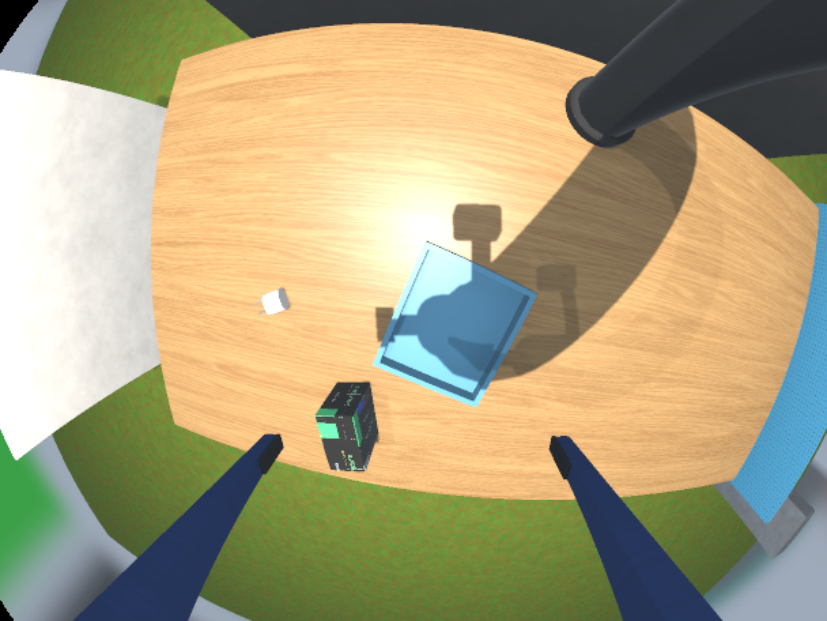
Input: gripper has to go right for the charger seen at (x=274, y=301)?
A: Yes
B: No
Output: B
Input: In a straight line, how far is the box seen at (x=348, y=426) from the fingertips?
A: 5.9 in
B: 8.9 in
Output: B
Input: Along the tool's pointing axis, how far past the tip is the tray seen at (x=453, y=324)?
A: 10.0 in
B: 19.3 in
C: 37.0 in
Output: A
